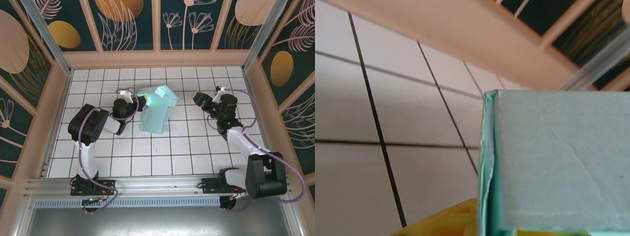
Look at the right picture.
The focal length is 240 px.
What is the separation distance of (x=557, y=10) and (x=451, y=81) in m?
0.294

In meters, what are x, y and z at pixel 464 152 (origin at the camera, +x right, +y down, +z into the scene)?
(-0.009, 0.039, 0.268)

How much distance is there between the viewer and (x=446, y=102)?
0.314m

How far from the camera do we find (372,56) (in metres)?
0.276

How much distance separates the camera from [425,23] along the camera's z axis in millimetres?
392

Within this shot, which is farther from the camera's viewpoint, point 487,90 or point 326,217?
point 487,90

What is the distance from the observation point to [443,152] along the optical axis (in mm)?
246

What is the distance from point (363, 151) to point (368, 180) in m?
0.025

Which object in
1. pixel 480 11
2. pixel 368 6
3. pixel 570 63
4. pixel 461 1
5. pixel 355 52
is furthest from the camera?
pixel 570 63

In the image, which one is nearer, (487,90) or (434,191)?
(434,191)

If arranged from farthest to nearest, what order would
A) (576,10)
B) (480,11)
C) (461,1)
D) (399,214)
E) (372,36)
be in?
(576,10)
(480,11)
(461,1)
(372,36)
(399,214)

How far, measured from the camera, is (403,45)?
0.339 metres

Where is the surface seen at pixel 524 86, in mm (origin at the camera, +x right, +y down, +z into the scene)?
(134, -81, 613)

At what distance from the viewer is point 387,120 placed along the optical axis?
8.87 inches

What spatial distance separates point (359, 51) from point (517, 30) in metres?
0.326

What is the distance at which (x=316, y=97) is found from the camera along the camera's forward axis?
0.631 feet

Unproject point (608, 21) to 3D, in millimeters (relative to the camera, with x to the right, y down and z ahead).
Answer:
(340, -243, 584)

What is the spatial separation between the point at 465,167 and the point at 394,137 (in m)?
0.080

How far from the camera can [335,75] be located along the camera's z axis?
22.1cm

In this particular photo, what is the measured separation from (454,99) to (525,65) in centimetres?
31.5

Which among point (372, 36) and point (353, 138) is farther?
point (372, 36)

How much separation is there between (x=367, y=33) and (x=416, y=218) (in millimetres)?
234

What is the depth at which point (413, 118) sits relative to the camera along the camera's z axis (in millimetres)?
251
